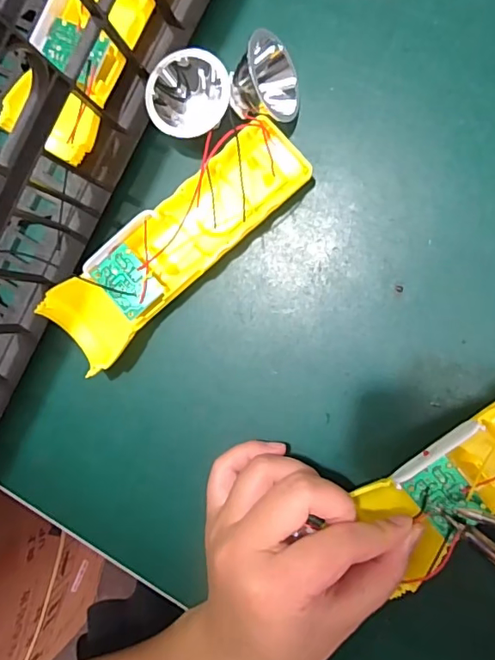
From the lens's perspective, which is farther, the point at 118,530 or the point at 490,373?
the point at 118,530

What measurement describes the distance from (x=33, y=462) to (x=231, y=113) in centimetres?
23.6

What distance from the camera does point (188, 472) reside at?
11.48 inches

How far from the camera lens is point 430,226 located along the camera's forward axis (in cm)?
26.7

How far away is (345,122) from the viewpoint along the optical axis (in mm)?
274

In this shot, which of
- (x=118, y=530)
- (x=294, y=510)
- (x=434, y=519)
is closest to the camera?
(x=294, y=510)

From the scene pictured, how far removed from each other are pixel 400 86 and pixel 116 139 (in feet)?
0.523

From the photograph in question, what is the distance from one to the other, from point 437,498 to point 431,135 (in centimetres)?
18.6

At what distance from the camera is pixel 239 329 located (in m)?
0.288

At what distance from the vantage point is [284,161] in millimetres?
269

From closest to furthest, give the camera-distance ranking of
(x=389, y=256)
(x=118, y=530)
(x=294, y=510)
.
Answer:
(x=294, y=510) → (x=389, y=256) → (x=118, y=530)

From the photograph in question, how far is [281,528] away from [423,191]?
0.610ft

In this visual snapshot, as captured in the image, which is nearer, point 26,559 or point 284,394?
point 284,394

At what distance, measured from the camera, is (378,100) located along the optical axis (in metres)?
0.270

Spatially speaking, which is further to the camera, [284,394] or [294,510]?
[284,394]

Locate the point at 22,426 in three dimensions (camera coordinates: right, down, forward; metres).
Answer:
(-0.137, 0.059, 0.304)

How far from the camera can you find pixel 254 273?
0.931ft

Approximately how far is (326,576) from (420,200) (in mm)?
191

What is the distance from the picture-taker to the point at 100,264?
26.9cm

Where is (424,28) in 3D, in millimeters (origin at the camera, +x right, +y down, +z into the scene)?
(93, -159, 263)

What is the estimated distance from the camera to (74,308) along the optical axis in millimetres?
292

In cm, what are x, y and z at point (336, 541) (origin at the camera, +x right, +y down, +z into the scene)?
(3.8, 9.2, 21.6)

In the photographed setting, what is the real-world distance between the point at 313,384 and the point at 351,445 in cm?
3.9
